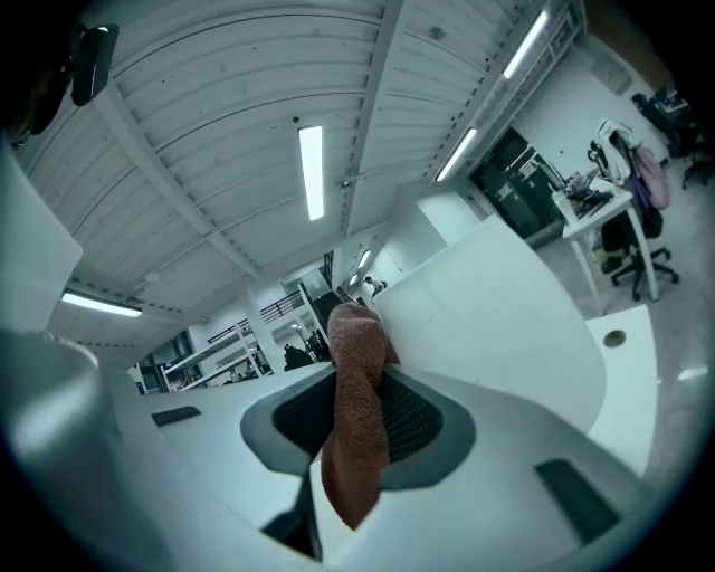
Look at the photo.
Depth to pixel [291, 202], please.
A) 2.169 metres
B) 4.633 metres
A
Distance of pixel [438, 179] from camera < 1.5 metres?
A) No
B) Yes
A
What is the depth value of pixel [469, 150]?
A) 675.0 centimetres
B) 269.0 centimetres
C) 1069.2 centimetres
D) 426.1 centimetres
B
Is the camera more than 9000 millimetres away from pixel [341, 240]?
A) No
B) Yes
A
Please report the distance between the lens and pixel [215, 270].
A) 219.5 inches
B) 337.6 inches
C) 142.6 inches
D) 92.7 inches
D
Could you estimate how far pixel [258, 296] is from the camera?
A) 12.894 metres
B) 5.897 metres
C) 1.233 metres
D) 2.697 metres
B
